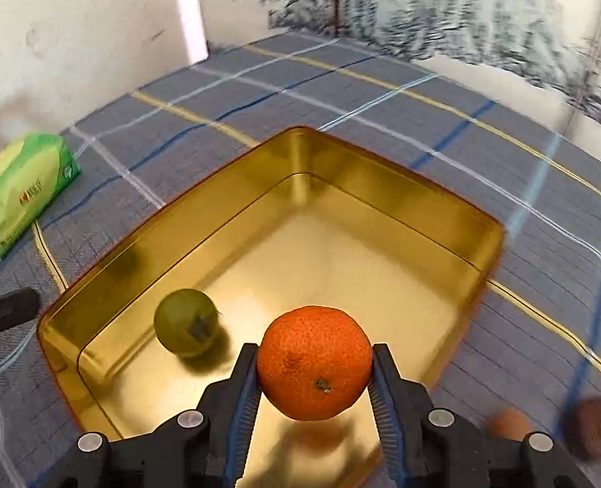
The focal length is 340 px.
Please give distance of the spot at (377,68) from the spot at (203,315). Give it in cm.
45 cm

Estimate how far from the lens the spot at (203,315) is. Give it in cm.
18 cm

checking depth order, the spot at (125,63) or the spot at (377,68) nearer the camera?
The spot at (377,68)

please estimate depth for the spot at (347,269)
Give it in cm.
23 cm

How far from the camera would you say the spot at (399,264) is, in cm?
23 cm

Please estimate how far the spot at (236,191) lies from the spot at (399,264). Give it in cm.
13 cm

